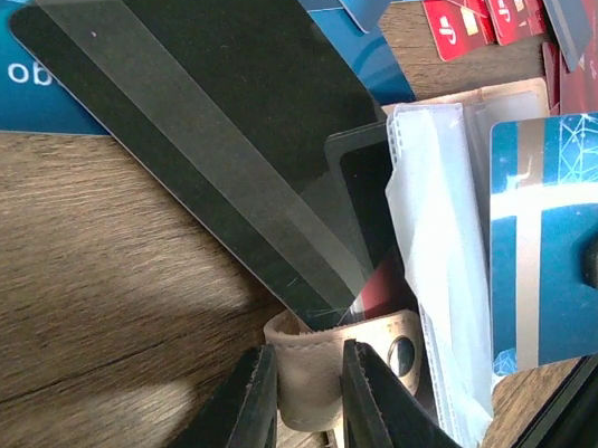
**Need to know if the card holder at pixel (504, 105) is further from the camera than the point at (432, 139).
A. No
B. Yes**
B. Yes

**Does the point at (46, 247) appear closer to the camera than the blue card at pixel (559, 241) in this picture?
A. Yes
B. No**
A. Yes

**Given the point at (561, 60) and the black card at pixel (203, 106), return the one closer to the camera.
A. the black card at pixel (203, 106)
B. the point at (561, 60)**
A. the black card at pixel (203, 106)

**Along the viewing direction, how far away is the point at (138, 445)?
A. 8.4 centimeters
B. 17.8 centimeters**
A. 8.4 centimeters

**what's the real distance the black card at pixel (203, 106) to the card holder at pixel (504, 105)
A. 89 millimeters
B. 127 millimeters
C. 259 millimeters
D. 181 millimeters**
B. 127 millimeters

